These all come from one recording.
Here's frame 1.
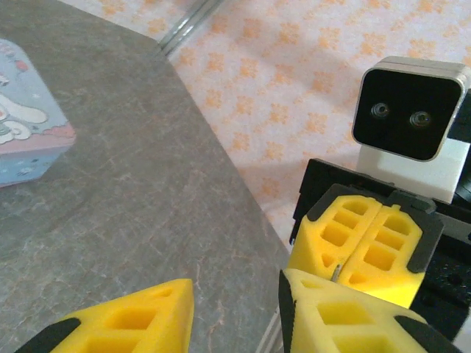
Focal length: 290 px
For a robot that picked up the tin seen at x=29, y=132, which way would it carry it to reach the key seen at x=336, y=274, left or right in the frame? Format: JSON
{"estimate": "right"}
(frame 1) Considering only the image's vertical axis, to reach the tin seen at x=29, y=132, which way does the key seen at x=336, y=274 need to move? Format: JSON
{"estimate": "up"}
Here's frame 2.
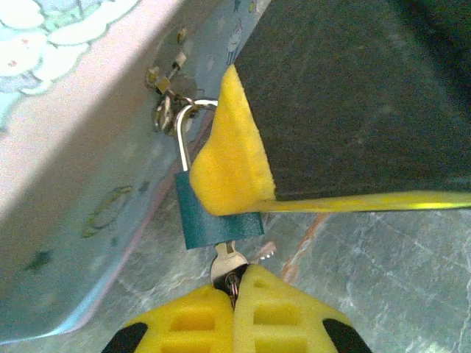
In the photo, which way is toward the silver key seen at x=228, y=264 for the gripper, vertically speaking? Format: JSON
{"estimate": "up"}
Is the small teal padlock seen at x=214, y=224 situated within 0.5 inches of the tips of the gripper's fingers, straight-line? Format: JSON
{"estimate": false}
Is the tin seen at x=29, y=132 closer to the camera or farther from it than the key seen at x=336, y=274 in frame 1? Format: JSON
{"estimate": "farther"}
